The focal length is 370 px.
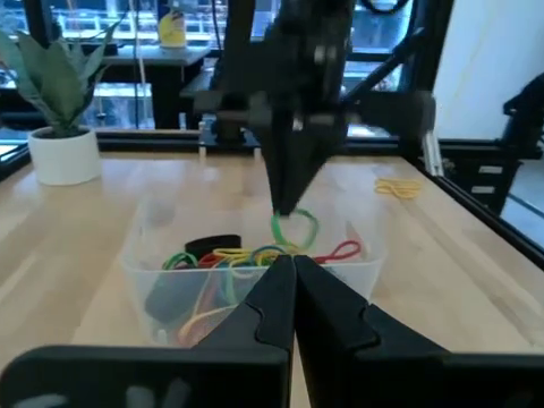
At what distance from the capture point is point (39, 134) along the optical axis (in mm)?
552

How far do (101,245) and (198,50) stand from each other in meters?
1.026

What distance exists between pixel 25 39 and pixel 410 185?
0.603m

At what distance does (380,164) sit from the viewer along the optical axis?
723 millimetres

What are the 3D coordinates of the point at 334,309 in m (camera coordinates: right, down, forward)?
(0.012, 0.020, 0.071)

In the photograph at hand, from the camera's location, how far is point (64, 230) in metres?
0.428

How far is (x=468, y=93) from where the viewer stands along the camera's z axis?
281.2cm

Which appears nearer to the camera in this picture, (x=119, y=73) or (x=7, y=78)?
(x=119, y=73)

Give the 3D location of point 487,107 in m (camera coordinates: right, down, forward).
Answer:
(1.624, -0.731, 2.876)

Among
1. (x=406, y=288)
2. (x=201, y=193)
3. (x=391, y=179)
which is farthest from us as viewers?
(x=391, y=179)

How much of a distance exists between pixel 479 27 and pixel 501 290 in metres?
2.865

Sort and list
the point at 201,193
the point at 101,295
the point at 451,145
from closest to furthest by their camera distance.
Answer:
1. the point at 101,295
2. the point at 201,193
3. the point at 451,145

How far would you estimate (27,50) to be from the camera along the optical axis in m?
0.459

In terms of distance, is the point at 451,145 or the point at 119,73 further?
the point at 119,73

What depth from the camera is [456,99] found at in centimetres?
282.0

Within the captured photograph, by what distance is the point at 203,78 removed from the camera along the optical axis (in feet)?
3.579

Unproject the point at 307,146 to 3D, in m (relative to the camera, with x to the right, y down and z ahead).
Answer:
(0.026, -0.043, 0.277)

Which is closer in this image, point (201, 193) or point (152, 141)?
point (201, 193)

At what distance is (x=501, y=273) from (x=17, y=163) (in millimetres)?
718

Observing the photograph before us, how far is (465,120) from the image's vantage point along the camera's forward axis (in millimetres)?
2893

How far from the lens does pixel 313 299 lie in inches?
3.08

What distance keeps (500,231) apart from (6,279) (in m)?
0.578

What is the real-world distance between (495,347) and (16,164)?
0.701 meters
